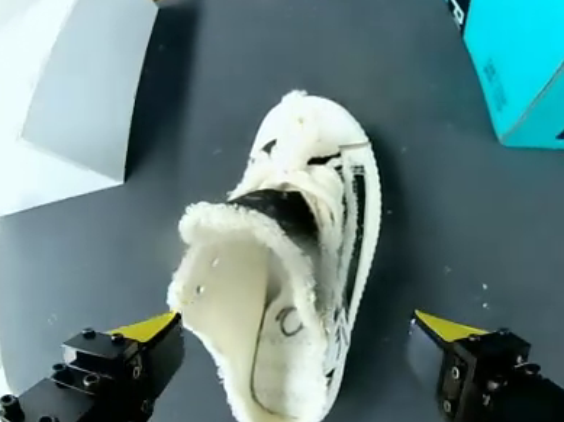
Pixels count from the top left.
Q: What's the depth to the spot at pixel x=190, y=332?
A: 25.4 centimeters or so.
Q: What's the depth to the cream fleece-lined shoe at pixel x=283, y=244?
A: 11.0 centimeters or so.
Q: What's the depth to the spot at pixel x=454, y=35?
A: 24.2 centimeters or so.
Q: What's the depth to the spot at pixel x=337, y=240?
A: 16.0 centimeters or so.
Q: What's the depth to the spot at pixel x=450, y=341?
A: 7.7 centimeters or so.
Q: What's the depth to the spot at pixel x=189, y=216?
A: 11.6 centimeters or so.
